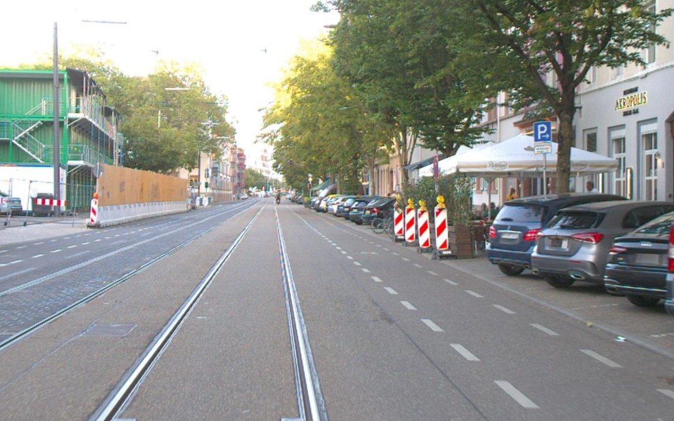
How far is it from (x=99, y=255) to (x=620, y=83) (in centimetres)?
1670

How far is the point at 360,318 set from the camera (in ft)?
38.9

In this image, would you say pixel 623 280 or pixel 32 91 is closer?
pixel 623 280

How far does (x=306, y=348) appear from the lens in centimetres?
931

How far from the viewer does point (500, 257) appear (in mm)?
17995

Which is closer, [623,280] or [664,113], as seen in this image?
[623,280]

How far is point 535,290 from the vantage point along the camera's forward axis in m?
15.9

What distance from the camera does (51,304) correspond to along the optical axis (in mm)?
12943

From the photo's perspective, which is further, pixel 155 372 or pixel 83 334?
pixel 83 334

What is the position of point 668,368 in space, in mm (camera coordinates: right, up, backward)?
(3189, -1451, -9175)

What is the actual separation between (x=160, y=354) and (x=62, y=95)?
5341 centimetres

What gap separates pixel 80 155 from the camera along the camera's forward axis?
57.2 m

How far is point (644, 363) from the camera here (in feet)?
31.0

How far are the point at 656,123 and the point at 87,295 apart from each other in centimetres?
1845

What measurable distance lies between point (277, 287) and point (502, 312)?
399 centimetres

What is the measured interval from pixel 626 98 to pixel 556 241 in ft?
49.1

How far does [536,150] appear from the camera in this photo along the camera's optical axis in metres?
20.4

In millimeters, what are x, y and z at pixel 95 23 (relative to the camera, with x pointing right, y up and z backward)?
(-8936, 6598, -33835)

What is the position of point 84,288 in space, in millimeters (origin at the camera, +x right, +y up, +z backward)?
(-4176, -1232, -15169)

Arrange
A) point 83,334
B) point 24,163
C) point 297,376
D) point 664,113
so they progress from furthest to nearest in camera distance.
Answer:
point 24,163, point 664,113, point 83,334, point 297,376

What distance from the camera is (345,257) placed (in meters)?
23.0

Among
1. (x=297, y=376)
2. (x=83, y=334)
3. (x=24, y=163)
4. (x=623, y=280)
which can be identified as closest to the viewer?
(x=297, y=376)

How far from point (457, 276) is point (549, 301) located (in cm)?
439
